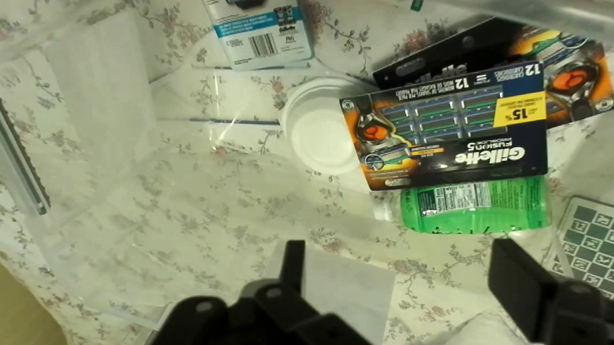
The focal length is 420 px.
In this wrist photo, which way must the green bottle be shifted sideways to sit at the horizontal centre?
1. right
2. left

2

Is the green bottle broader than 3.8 cm?
1. No
2. Yes

2

In the displayed image, does the white-and-blue pack near column 263, row 35 lie down or up relative to the dark Gillette pack near column 446, row 137?
1. down
2. up

2

For moving the white-and-blue pack near column 263, row 35 to the round white bowl near column 321, row 131, state the direction in the image: up or down.
1. up
2. down

2

